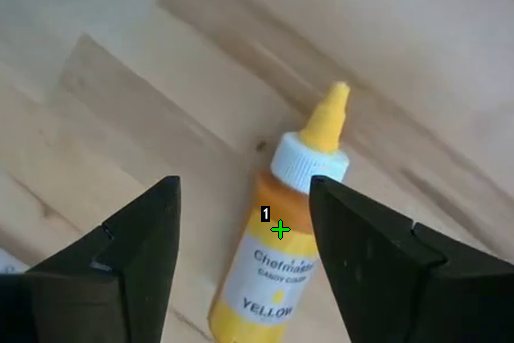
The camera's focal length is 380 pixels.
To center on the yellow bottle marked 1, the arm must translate right.
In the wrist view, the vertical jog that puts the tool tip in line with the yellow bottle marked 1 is 1 in down.
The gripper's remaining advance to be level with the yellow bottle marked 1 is 1 in.
